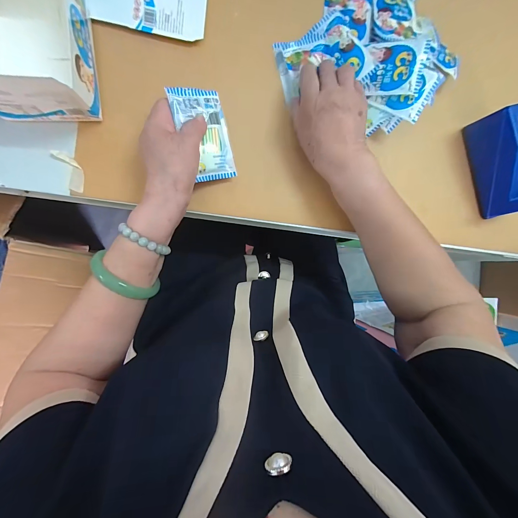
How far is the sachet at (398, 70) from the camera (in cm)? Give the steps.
Opposite edges: (366, 50), (428, 51)
Actual span ~ 8.1 cm
Span in pixels = sqrt((428 - 366)**2 + (51 - 50)**2) = 62 px
Focal length ~ 260 px
Distance = focal length * actual span / span in pixels = 260 * 8.1 / 62 = 34.0 cm
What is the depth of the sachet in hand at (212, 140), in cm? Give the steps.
Opposite edges: (190, 87), (216, 180)
Actual span ~ 11.7 cm
Span in pixels = sqrt((216 - 190)**2 + (180 - 87)**2) = 97 px
Distance = focal length * actual span / span in pixels = 260 * 11.7 / 97 = 31.4 cm
